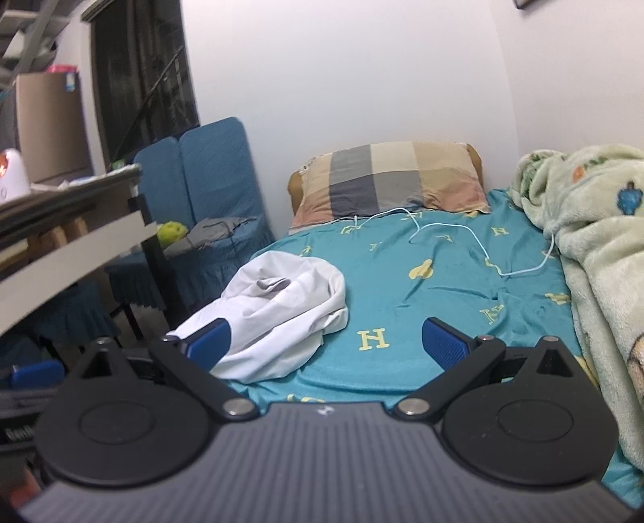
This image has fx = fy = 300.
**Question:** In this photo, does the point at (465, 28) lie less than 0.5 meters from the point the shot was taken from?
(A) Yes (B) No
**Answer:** (B)

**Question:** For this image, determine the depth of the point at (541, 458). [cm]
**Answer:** 3.2 centimeters

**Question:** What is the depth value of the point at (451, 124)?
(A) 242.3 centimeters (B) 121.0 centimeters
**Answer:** (B)

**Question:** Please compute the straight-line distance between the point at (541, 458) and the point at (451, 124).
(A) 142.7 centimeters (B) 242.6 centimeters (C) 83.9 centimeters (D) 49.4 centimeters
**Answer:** (A)

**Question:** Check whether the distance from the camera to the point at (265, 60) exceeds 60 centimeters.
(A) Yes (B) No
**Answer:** (A)

